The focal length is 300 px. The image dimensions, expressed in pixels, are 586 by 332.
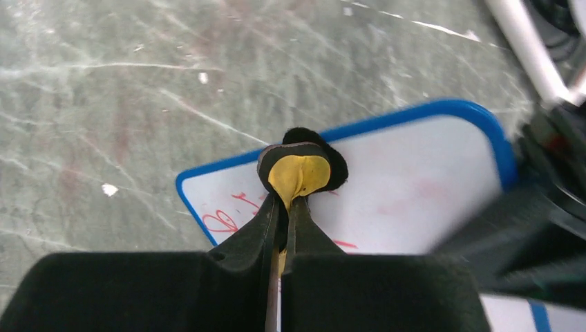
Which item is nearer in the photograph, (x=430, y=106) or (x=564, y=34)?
(x=430, y=106)

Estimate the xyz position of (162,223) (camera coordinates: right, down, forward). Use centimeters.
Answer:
(-10.6, 4.6, 23.3)

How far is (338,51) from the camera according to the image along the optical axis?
0.271 metres

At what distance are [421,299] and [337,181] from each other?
0.378ft

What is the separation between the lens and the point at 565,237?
0.338 feet

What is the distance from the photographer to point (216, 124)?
0.238m

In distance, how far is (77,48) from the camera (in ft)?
0.640

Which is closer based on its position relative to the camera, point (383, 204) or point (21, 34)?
point (383, 204)

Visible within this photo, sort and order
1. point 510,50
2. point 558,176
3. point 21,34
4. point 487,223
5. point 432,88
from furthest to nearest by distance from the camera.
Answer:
point 510,50
point 432,88
point 21,34
point 487,223
point 558,176

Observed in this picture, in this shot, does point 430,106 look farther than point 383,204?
No

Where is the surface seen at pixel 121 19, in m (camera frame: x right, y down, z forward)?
(-0.121, -0.099, 0.202)

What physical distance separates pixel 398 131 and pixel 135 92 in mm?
184

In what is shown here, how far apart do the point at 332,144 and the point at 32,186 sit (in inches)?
7.95

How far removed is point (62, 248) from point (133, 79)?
0.129 metres

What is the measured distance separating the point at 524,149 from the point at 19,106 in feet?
0.905

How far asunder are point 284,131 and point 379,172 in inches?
5.42

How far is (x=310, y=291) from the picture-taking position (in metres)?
0.031

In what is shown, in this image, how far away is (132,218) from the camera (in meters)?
0.224

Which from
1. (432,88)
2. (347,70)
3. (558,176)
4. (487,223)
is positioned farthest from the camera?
(432,88)

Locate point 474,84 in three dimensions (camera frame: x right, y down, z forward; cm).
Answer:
(20.5, -9.4, 34.7)

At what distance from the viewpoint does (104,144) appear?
20.9cm

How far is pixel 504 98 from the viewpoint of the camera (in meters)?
0.372

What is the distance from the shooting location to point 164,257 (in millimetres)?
33
